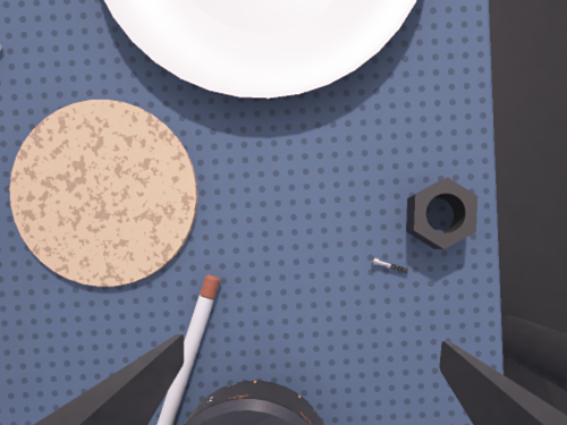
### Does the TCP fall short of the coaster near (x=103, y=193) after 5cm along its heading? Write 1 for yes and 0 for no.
1

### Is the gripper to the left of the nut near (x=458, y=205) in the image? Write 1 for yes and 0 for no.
1

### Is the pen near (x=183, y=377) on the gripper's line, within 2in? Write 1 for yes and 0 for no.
0

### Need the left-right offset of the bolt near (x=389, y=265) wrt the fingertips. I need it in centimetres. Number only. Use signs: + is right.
4

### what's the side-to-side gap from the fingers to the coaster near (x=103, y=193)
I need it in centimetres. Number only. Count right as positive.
-11

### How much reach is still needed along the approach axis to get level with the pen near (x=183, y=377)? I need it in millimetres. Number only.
62

